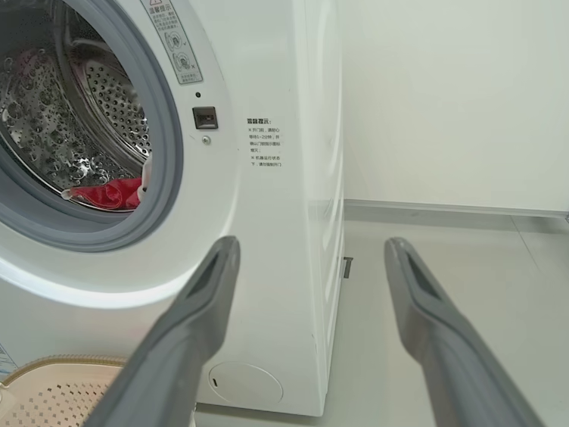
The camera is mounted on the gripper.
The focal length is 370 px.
(1) Check whether the surface at [437, 49] lies at a greater depth than the surface at [494, 338].
Solution: Yes.
(2) Say how far the surface at [478, 274] is from the surface at [13, 411]. Answer in cm.
Solution: 89.0 cm.
(3) What distance is the surface at [478, 274] from the camera at, in cm?
Solution: 83.1 cm.
(4) What's the as-the-crow-flies distance from the surface at [322, 402] to the surface at [437, 49], in cm?
Solution: 70.8 cm.
(5) How much larger is the depth of the surface at [482, 77] than that of the surface at [13, 411], in cm?
Solution: 29.2 cm.
